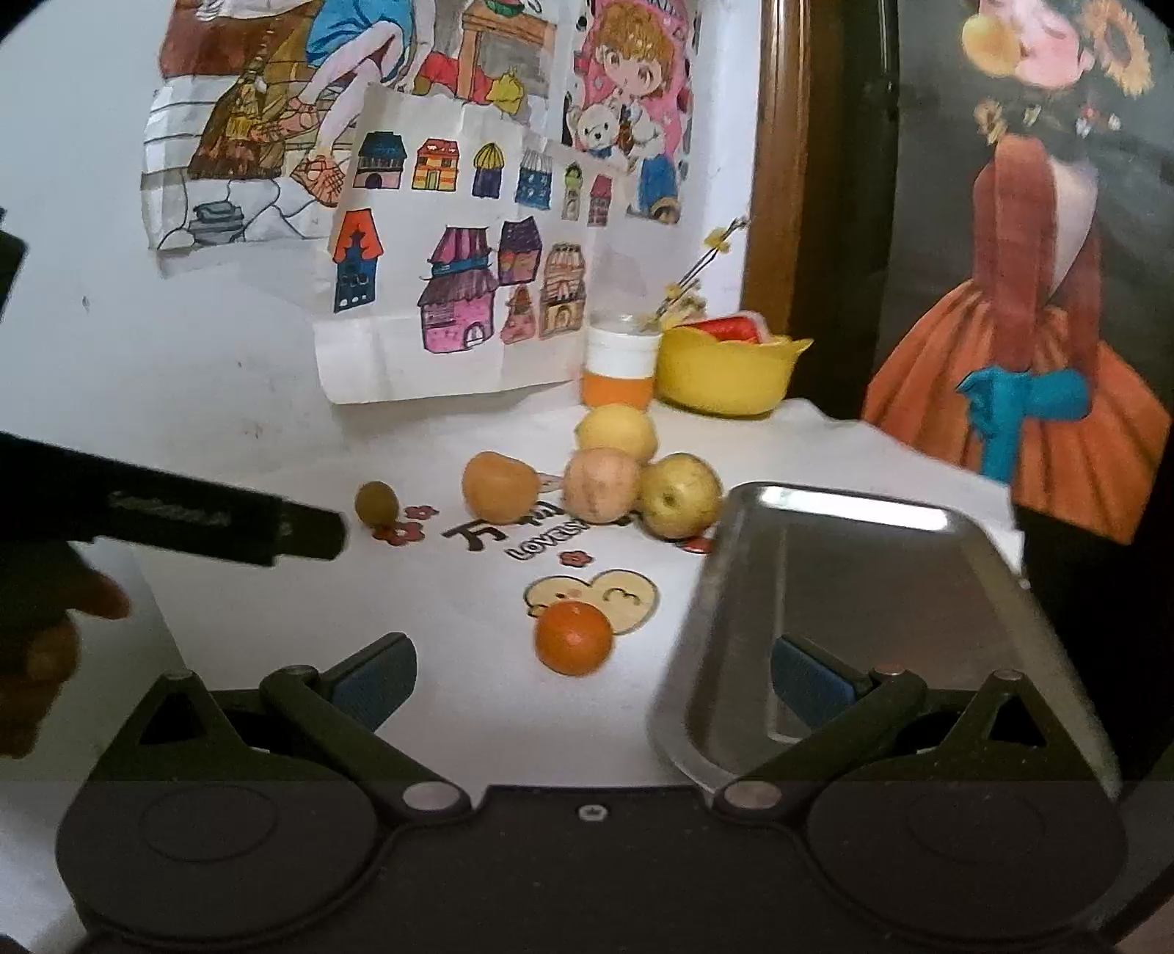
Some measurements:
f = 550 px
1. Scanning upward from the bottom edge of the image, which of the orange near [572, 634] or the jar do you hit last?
The jar
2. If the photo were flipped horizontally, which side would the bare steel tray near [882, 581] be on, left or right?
Left
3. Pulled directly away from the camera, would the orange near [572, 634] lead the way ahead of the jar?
No
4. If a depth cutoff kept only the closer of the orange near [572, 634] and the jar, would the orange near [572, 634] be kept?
Yes
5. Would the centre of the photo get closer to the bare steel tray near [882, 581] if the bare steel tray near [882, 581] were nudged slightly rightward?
No
